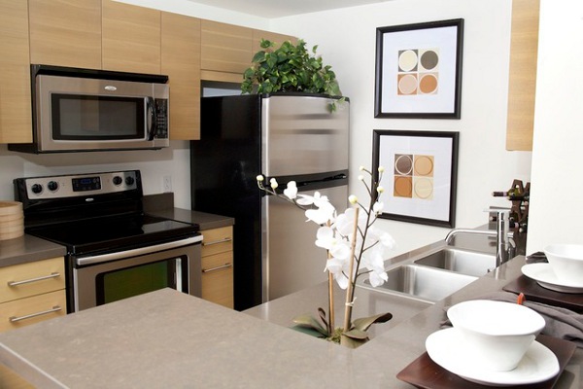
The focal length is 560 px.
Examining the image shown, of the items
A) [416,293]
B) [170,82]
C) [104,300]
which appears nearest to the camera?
[416,293]

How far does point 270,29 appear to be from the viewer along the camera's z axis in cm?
432

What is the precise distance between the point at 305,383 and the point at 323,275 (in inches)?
119

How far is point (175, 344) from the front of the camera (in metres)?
0.92

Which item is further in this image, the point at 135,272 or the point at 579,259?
the point at 135,272

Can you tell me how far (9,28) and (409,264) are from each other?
6.81 feet

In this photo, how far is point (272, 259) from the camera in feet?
11.1

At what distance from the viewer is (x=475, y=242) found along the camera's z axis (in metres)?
2.78

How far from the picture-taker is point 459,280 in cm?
211

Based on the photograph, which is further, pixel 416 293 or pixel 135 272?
pixel 135 272

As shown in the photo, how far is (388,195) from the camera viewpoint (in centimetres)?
374

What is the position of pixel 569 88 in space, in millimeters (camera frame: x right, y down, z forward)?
(802, -304, 1608)

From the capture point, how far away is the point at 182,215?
346 centimetres

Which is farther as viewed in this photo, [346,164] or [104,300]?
[346,164]

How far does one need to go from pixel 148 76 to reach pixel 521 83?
1919 millimetres

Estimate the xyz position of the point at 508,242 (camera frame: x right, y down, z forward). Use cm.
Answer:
(94, 21, 241)

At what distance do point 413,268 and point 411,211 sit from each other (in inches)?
57.5

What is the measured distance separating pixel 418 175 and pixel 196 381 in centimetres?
296

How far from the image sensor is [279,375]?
812 millimetres

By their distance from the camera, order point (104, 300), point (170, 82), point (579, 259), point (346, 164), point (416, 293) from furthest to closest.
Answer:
point (346, 164) > point (170, 82) > point (104, 300) > point (416, 293) > point (579, 259)

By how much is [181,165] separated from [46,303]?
1.47m

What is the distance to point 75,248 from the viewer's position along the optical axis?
8.37 feet

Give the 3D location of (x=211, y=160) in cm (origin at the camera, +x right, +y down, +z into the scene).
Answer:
(-52, -22, 361)
